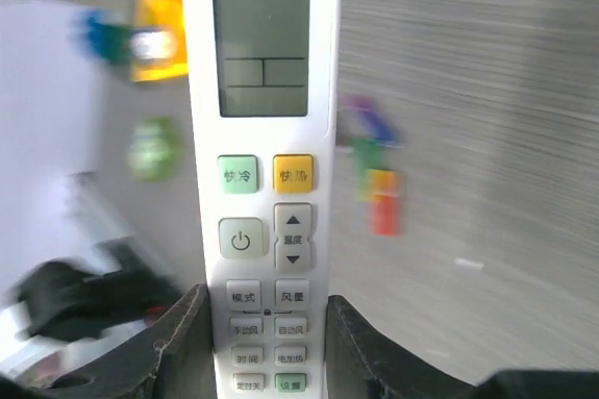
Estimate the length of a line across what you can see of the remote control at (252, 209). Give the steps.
Real span ~ 3.4 cm
Endpoints: (200, 209), (329, 209)
Apparent span = 329 - 200 = 129 px
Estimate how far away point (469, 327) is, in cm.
26.5
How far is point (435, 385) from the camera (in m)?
0.071
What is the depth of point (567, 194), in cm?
21.9
